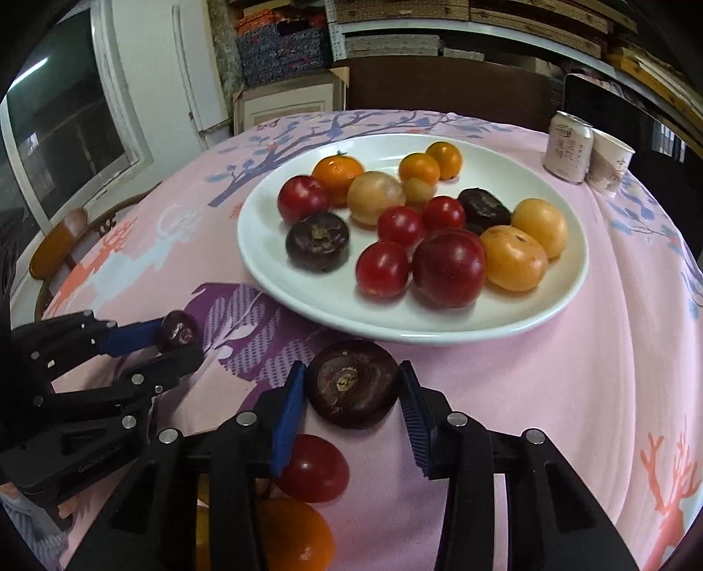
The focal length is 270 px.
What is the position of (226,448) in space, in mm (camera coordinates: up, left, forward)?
(-42, 36, 62)

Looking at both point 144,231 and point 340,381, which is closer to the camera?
point 340,381

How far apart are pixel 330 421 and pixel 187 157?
1.46 m

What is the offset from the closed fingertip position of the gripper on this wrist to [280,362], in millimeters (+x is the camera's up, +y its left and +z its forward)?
(3, 41, 12)

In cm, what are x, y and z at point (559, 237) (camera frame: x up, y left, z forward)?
(3.9, -12.9, 12.9)

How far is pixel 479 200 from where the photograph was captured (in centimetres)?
16.8

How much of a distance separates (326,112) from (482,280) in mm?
568

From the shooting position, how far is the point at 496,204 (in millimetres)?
166

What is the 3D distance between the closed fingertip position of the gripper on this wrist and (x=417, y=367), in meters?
0.03

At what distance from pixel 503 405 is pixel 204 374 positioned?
16.5 cm

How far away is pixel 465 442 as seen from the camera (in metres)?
0.07

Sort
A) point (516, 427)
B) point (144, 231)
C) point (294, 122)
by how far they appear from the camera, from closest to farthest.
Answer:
point (516, 427), point (144, 231), point (294, 122)

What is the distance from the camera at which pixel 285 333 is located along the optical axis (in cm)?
15.2

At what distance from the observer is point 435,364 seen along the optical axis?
130 mm

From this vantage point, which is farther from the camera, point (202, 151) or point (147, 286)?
point (202, 151)

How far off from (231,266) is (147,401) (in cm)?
12.7

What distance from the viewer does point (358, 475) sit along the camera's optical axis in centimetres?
10.1

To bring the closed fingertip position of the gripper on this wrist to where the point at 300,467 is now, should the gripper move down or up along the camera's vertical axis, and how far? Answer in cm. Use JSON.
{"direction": "down", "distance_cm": 2.5}

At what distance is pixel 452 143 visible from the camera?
243 millimetres

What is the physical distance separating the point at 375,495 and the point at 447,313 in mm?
97

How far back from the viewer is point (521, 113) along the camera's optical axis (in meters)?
0.69

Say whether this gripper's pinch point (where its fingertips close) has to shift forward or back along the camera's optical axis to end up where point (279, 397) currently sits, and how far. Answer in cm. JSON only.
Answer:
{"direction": "back", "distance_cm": 3.7}

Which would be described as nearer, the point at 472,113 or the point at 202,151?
the point at 472,113

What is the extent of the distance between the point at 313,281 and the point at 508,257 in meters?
0.11

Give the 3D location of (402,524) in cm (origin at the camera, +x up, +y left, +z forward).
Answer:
(-9.4, -2.1, 8.3)

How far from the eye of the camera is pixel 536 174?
7.43 inches

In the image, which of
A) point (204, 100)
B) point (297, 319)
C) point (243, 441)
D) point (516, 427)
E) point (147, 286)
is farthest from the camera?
point (204, 100)
